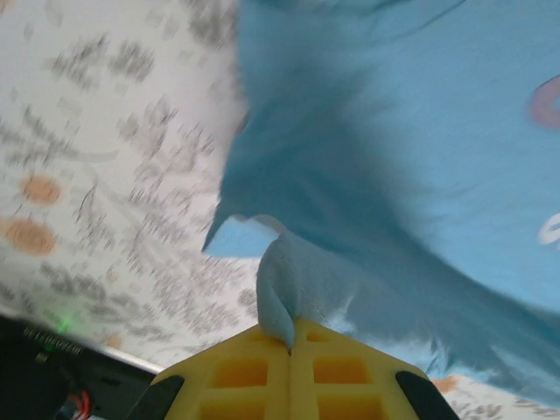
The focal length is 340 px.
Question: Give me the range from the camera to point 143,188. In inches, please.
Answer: 8 inches

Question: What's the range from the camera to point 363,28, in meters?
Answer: 0.17 meters

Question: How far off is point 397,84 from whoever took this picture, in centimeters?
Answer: 18 centimeters

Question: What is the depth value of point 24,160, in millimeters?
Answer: 197 millimeters

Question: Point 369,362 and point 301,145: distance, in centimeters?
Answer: 15 centimeters

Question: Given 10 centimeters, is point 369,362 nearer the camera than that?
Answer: Yes

